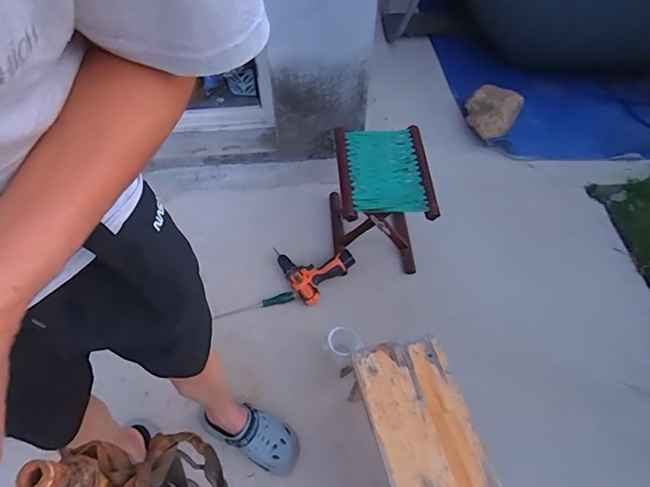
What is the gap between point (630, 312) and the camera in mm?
1163

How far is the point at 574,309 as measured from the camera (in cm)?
120.2

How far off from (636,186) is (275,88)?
1152mm

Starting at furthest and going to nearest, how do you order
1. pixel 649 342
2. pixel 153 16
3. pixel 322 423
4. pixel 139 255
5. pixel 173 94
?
pixel 649 342
pixel 322 423
pixel 139 255
pixel 173 94
pixel 153 16

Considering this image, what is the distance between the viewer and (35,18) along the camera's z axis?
0.649 feet

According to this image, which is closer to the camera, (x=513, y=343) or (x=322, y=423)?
(x=322, y=423)

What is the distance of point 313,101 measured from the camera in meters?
1.178

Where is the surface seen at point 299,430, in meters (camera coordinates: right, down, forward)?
(-0.062, 0.441, 1.024)

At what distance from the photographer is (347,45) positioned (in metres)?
1.046

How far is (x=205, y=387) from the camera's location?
79.1 cm

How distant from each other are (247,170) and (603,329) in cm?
107.1

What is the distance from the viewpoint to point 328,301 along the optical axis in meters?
1.204

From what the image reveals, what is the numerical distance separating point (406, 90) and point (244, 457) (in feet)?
4.177

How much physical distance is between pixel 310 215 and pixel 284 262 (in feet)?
0.598

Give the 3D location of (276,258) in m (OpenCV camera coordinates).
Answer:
(-0.141, 0.043, 1.240)

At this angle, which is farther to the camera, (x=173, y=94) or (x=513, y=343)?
(x=513, y=343)

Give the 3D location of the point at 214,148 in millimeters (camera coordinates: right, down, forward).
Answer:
(-348, -299, 1348)

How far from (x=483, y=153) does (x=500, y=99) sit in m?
0.168

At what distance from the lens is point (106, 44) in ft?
0.852

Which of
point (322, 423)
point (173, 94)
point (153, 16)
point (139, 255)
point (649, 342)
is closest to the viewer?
point (153, 16)

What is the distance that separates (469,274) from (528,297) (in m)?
0.165

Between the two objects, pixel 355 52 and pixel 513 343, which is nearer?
pixel 355 52

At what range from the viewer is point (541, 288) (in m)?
1.256
